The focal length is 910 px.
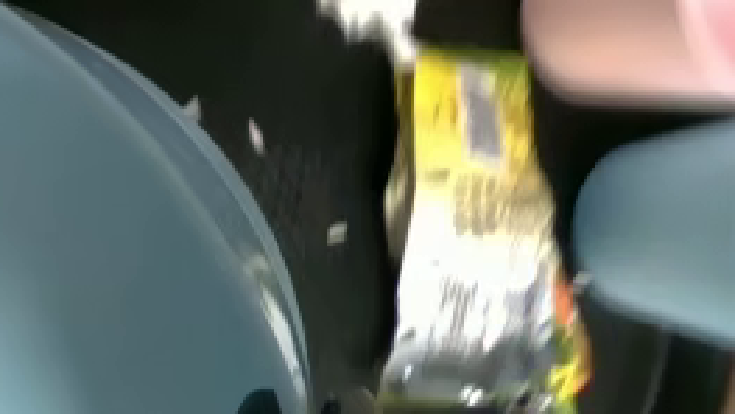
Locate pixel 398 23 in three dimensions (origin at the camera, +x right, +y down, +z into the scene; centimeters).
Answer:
(0.9, -5.7, 27.7)

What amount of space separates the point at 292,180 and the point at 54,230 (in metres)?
0.154

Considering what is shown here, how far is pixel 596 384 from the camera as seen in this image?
1.103ft

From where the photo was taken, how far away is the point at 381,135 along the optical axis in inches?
11.51

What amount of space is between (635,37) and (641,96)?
33 millimetres

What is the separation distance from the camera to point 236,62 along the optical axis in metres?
0.267

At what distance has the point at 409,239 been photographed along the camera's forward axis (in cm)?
27.1

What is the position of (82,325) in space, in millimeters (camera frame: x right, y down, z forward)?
(-41, 17, 128)

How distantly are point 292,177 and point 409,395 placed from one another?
74 millimetres

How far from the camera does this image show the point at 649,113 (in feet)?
1.136

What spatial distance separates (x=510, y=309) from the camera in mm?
282

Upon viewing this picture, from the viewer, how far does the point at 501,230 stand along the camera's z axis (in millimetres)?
279

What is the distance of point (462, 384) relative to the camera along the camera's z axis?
11.05 inches

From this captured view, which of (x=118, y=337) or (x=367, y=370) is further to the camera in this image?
(x=367, y=370)

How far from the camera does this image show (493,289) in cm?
27.8

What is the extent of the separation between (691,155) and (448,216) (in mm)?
78

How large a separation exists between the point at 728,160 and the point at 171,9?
0.166 metres

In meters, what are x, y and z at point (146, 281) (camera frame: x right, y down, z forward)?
(-0.030, 0.010, 0.124)

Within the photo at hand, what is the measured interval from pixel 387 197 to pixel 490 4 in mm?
83
